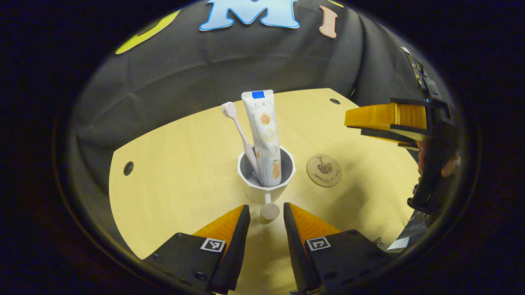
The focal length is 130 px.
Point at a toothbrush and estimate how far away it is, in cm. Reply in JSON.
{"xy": [228, 107], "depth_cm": 15.3}
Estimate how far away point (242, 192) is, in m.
0.257
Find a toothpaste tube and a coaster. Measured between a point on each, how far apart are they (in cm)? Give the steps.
Toothpaste tube: at (257, 99), depth: about 15.3 cm
Coaster: at (323, 168), depth: about 30.1 cm
Offset in the image plane: about 20.5 cm
Depth offset = 30.1 - 15.3 = 14.8 cm
Straight-line distance = sqrt(offset in the image plane^2 + depth offset^2) = sqrt(20.5^2 + 14.8^2) = 25.3 cm
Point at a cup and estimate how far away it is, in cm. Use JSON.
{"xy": [263, 195], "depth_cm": 18.2}
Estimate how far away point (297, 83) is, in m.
0.495
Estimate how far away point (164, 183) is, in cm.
24.8
